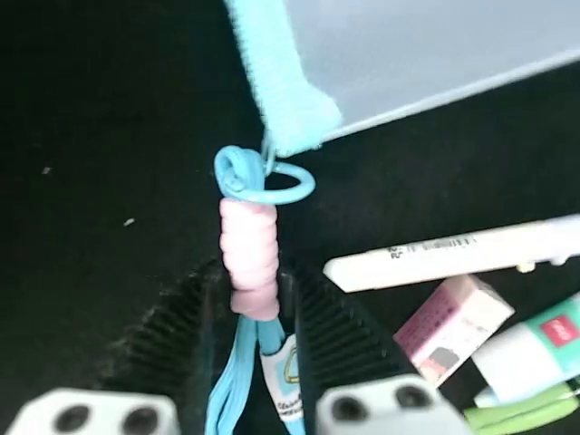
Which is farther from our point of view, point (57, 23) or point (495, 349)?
point (495, 349)

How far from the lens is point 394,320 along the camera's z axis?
0.149m

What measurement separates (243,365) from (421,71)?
0.344 ft

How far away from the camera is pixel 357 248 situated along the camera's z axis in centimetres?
13.9

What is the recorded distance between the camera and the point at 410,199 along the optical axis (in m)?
0.133

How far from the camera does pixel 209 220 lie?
0.134 meters

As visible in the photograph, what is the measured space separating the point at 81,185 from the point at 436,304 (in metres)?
0.122

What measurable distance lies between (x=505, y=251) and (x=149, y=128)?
0.114 m

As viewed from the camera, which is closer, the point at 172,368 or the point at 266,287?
the point at 172,368

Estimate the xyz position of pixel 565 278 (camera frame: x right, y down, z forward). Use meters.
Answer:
(0.099, 0.023, 0.145)

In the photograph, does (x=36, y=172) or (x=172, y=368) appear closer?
(x=172, y=368)

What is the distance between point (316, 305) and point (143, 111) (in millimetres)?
75

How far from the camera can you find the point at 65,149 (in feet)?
0.410

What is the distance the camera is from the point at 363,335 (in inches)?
3.71

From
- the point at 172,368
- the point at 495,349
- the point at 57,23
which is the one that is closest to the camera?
the point at 172,368

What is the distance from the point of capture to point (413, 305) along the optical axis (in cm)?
14.7

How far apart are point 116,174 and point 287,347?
7.6 cm

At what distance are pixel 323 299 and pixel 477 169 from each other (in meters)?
0.066

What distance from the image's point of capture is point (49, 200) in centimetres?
13.0

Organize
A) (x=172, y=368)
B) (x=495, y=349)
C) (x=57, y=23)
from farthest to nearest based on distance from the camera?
(x=495, y=349) > (x=57, y=23) > (x=172, y=368)

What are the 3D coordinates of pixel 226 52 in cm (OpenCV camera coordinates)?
(-1.7, -4.6, 11.6)

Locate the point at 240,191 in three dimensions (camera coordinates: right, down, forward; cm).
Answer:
(-1.2, -0.6, 11.0)

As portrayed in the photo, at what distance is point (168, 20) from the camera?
113 mm
